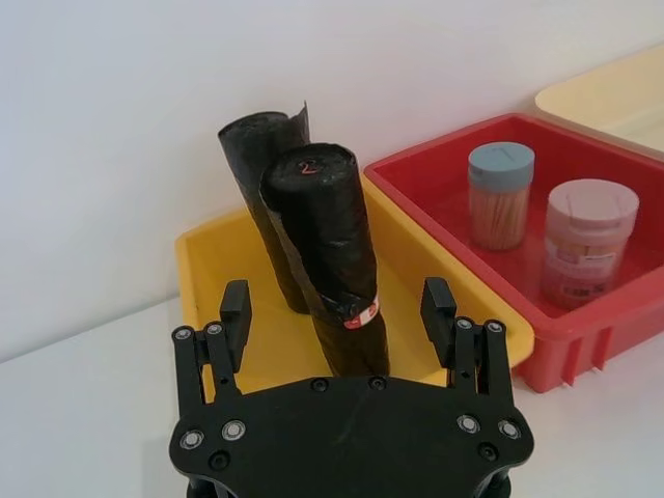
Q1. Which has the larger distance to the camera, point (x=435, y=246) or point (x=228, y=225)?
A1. Point (x=228, y=225) is the more distant one.

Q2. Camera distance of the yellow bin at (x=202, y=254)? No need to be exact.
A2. Looks like 15 inches.

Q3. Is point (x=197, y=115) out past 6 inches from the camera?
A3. yes

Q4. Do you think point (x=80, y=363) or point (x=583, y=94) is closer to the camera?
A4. Should be point (x=80, y=363).

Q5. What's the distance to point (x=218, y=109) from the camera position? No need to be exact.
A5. It's about 14 inches away.

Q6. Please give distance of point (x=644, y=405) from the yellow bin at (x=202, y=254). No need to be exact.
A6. About 14 inches apart.

